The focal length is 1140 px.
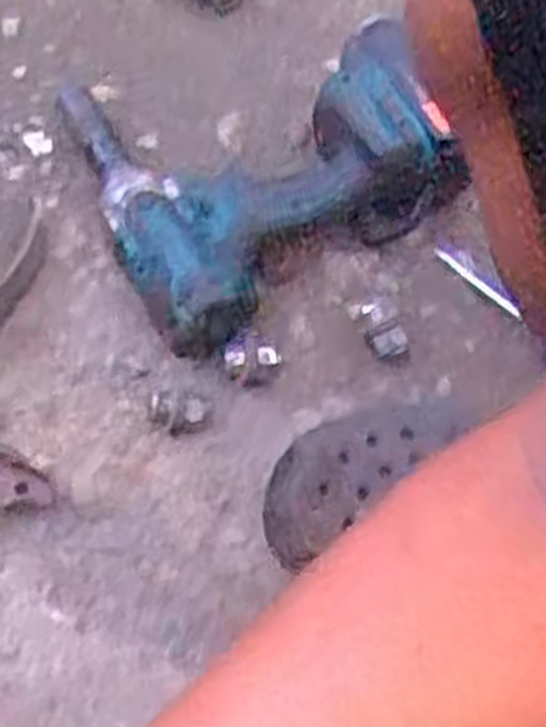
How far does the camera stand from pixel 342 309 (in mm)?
736

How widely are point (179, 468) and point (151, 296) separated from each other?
0.11 meters

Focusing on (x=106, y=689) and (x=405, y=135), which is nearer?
(x=106, y=689)

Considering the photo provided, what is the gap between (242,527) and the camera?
687 millimetres

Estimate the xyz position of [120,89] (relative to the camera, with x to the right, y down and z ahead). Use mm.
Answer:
(-109, -195, 810)

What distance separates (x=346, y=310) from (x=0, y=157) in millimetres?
265

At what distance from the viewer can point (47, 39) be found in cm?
81.9

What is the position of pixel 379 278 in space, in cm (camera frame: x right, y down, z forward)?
(7.0, -5.6, 74.6)

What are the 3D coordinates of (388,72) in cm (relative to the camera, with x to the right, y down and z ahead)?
(7.2, -18.1, 70.8)

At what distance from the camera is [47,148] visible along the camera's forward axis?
2.580 ft

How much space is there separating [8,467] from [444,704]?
41.6 cm

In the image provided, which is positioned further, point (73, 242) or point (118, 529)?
point (73, 242)

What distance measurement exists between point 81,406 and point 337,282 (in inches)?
7.13

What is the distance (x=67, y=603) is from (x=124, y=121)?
34.9 centimetres

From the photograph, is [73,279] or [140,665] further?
[73,279]

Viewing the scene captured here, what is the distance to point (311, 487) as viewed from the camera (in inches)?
25.27

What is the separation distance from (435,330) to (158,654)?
0.27 m

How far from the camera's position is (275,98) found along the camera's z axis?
0.81 m

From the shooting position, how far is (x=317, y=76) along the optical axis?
83.2 centimetres

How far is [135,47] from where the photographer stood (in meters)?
0.82

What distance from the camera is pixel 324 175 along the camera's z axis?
2.351 ft
